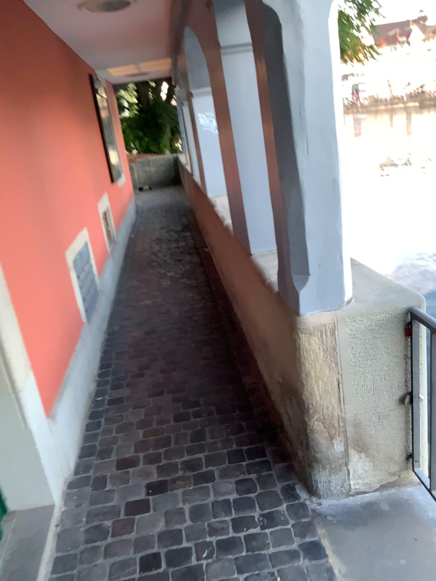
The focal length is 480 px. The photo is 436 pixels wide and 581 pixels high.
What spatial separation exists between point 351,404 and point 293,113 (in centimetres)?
101

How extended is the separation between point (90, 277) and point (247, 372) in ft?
5.70

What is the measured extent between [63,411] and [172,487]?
694 mm

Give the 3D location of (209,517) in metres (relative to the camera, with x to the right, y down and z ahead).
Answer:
(-0.03, 0.86, 1.79)

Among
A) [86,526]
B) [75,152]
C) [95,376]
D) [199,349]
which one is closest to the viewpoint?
[86,526]

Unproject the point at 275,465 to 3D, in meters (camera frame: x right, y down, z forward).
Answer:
(0.24, 0.76, 2.03)

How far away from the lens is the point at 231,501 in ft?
6.08

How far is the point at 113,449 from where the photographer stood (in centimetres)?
225

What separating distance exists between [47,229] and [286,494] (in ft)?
5.87

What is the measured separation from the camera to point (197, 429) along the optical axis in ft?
7.62

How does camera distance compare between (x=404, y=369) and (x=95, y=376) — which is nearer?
(x=404, y=369)

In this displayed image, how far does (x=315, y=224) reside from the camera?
4.99 ft

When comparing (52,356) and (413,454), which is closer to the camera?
(413,454)

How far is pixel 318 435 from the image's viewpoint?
5.72ft

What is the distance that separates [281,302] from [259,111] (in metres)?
0.63

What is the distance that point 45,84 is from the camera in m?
3.23

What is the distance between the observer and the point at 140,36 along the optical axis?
4.36 meters

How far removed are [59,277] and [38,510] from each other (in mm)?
1226

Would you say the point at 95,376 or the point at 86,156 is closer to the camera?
the point at 95,376

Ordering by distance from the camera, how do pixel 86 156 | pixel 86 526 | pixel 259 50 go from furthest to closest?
pixel 86 156 > pixel 86 526 > pixel 259 50

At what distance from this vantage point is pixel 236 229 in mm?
2527

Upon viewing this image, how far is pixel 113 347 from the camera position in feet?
10.7

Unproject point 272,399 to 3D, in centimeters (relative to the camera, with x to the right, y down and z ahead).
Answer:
(23, 48, 201)
